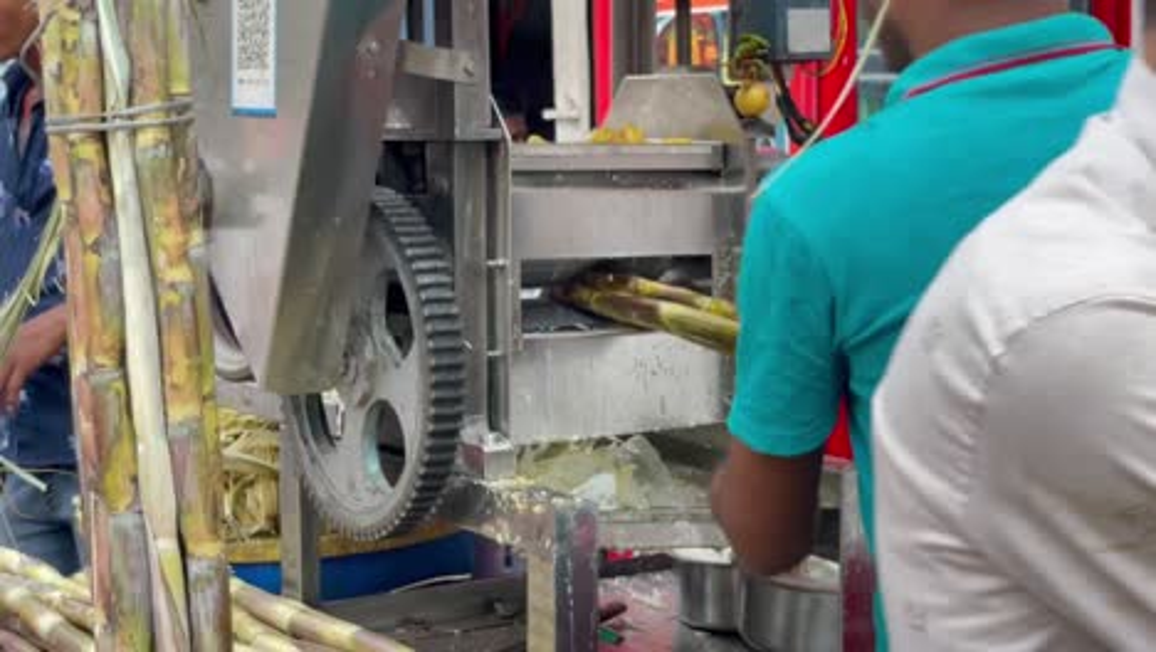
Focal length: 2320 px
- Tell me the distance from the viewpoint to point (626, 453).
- 2.752 meters, roughly.
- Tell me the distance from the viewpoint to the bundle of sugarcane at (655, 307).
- 2.561 meters, roughly.
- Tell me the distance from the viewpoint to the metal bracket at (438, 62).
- 2.477 meters, roughly.
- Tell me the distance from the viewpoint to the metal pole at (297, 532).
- 2.777 meters, roughly.
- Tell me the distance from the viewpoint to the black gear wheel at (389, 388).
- 2.547 meters, roughly.
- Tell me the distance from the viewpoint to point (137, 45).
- 1.992 meters, roughly.
